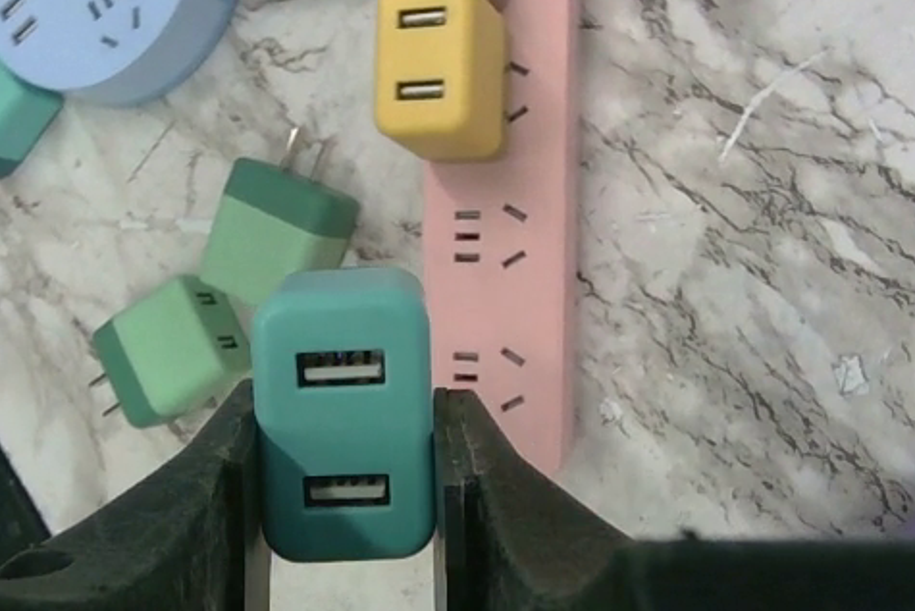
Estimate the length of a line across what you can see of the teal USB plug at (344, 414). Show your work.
Actual size ≈ 2.4 cm
Edge pixels: (256, 419), (429, 410)
Size in the image = √((429 - 256)² + (419 - 410)²) = 173 px
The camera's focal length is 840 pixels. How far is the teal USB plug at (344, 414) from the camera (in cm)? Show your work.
Depth = focal length × actual size / size in the image = 840 × 2.4 / 173 = 11.7 cm
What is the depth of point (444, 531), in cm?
9.4
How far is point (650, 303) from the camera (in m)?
0.256
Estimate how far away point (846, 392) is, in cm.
23.6
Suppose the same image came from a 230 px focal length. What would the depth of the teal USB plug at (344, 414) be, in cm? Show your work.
Depth = focal length × actual size / size in the image = 230 × 2.4 / 173 = 3.2 cm
